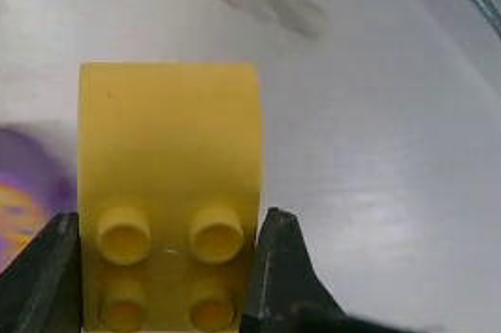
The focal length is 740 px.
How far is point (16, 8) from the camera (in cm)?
21.1
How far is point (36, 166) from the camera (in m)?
0.21
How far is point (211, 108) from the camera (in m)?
0.13
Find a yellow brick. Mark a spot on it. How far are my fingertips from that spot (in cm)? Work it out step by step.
Where the fingertips would meet: at (122, 236), depth: about 14.9 cm
Yellow brick: at (166, 132), depth: about 12.7 cm
Forward = object depth - fingertip depth = 12.7 - 14.9 = -2.2 cm
Right of the fingertips: about 0.8 cm
Down from the fingertips: about -2.0 cm
Distance = sqrt(forward^2 + right^2 + down^2) = sqrt((-2.2)^2 + 0.8^2 + (-2.0)^2) = 3.1 cm
